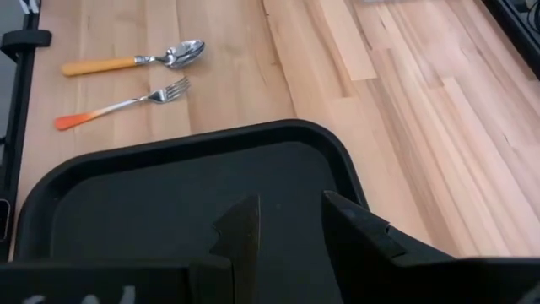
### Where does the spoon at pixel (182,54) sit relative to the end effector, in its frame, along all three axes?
13.2 centimetres to the left, 5.2 centimetres up, 30.9 centimetres forward.

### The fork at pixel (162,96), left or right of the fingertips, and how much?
15.3 centimetres to the left.

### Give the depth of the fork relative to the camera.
36.2 centimetres.

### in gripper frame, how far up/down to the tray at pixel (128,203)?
10.3 centimetres down.

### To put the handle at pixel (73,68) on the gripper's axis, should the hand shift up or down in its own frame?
Up.

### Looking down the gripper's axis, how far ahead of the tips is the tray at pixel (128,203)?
16.8 centimetres.

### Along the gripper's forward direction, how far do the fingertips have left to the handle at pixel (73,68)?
28.4 centimetres.

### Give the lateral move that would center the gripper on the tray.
16.8 centimetres to the left.

